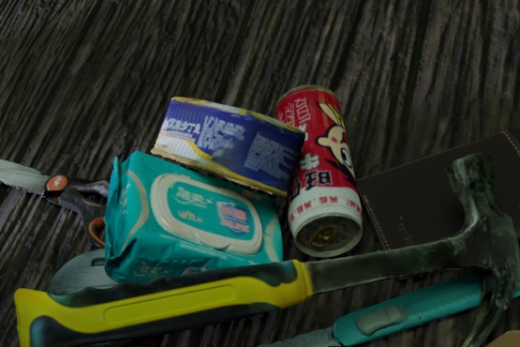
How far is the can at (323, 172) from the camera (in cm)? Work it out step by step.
Endpoints: (309, 85), (329, 257)
True span ≈ 13.2 cm
Span in the image = √((329 - 309)² + (257 - 85)²) = 173 px
Focal length ≈ 860 px
Depth = focal length · true span / span in the image = 860 · 13.2 / 173 = 65.6 cm
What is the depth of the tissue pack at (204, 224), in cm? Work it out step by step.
Endpoints: (104, 216), (279, 216)
True span ≈ 12.3 cm
Span in the image = 279 - 104 = 175 px
Depth = focal length · true span / span in the image = 860 · 12.3 / 175 = 60.4 cm
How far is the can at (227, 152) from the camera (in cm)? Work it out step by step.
Endpoints: (164, 117), (298, 164)
True span ≈ 10.7 cm
Span in the image = √((298 - 164)² + (164 - 117)²) = 142 px
Depth = focal length · true span / span in the image = 860 · 10.7 / 142 = 64.8 cm
